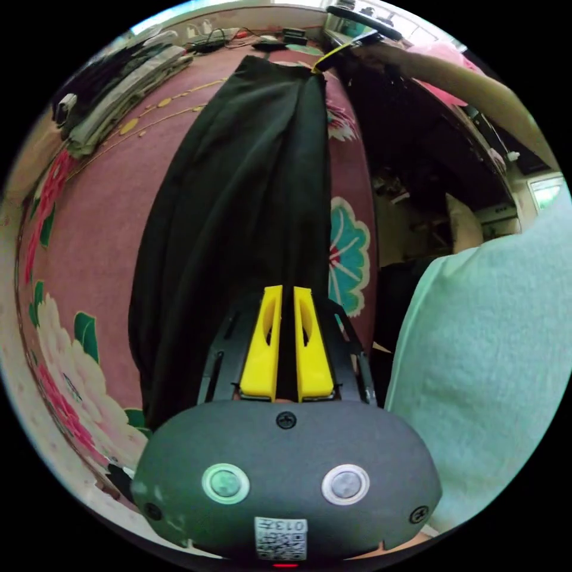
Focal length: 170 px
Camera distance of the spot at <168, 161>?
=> It's roughly 6.3 in from the lens.
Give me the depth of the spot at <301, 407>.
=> Depth: 1.9 in.
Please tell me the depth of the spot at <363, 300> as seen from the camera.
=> It's about 8.6 in away.
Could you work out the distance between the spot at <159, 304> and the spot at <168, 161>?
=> It's about 8.0 in.
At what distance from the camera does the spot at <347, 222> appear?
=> Roughly 8.1 in from the viewpoint.
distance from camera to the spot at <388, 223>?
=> Looks like 38.7 in.
